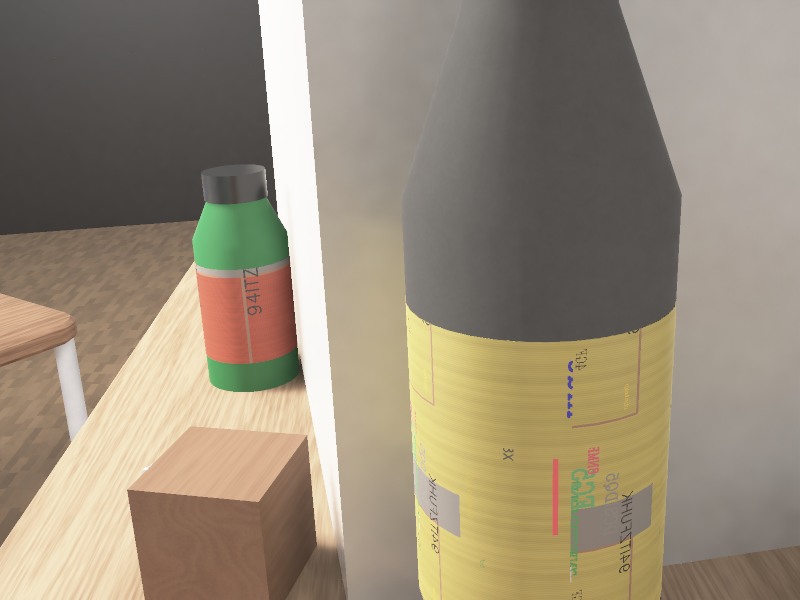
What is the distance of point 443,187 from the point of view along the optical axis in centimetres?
18.1

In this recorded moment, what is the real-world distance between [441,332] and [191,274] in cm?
47.7

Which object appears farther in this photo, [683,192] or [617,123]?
[683,192]

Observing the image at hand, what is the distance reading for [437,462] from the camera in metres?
0.201

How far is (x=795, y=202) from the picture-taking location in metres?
0.265

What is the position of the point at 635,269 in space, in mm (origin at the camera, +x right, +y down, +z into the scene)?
(46, -6, 178)

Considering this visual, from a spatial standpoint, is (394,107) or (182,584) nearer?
(394,107)

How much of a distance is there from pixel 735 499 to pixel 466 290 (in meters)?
0.162

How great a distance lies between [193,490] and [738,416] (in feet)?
0.554

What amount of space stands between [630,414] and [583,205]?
0.046 meters

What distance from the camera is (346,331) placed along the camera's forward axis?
0.832ft

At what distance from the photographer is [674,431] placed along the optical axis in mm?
282

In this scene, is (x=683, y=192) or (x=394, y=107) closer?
(x=394, y=107)

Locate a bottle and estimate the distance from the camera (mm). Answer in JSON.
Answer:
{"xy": [244, 283], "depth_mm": 427}

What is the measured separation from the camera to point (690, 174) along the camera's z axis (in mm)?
257

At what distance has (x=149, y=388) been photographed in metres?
0.454

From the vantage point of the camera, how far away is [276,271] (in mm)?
434

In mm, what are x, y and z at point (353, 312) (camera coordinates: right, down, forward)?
(-13, 3, 252)
